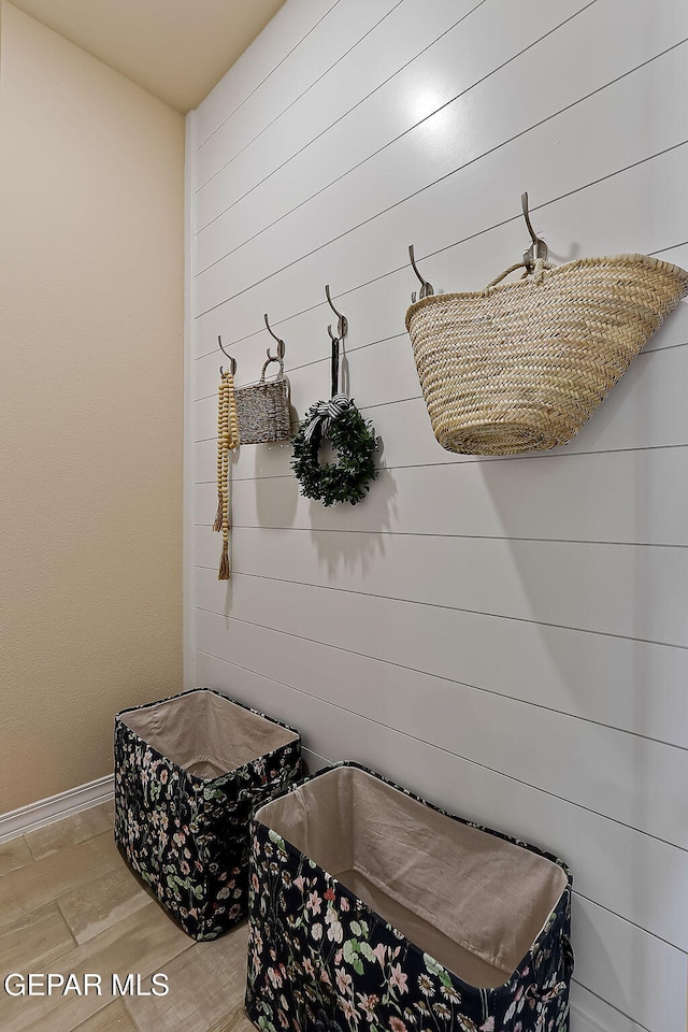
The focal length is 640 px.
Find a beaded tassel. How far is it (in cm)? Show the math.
Pixel: (224, 463)
Edge pixels: (221, 579), (226, 373)
Span in pixels = √((226 − 221)² + (579 − 373)²) = 206 px
Real span ≈ 64.6 cm
Distance = focal length × real span ÷ span in pixels = 640 × 64.6 ÷ 206 = 200.7 cm
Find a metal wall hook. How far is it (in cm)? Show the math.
Pixel: (535, 239)
Edge pixels: (524, 194), (534, 267)
Span in pixels = √((534 − 524)² + (267 − 194)²) = 74 px
Real span ≈ 14.5 cm
Distance = focal length × real span ÷ span in pixels = 640 × 14.5 ÷ 74 = 125.4 cm
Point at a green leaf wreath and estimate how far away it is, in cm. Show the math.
Pixel: (345, 448)
Edge pixels: (335, 397), (335, 501)
Span in pixels = 501 − 397 = 104 px
Real span ≈ 25.7 cm
Distance = focal length × real span ÷ span in pixels = 640 × 25.7 ÷ 104 = 158.2 cm
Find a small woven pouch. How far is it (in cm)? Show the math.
Pixel: (264, 409)
Edge pixels: (257, 443), (275, 358)
Span in pixels = √((275 − 257)² + (443 − 358)²) = 87 px
Real span ≈ 24.6 cm
Distance = focal length × real span ÷ span in pixels = 640 × 24.6 ÷ 87 = 181.0 cm
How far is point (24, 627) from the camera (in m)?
1.916
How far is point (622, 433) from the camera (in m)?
1.176
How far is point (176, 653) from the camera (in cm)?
228.9
